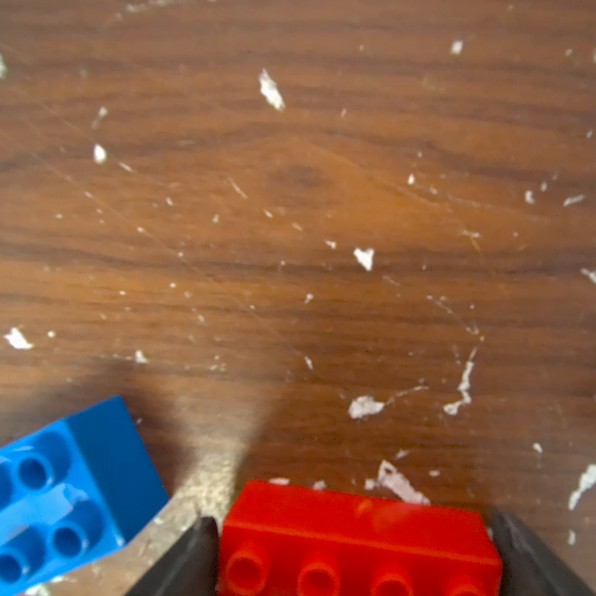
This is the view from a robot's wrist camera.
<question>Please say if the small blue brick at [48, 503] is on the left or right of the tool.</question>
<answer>left</answer>
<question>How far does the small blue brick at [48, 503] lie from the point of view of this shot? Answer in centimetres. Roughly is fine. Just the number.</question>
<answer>8</answer>
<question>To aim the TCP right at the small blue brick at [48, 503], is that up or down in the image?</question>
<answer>up</answer>
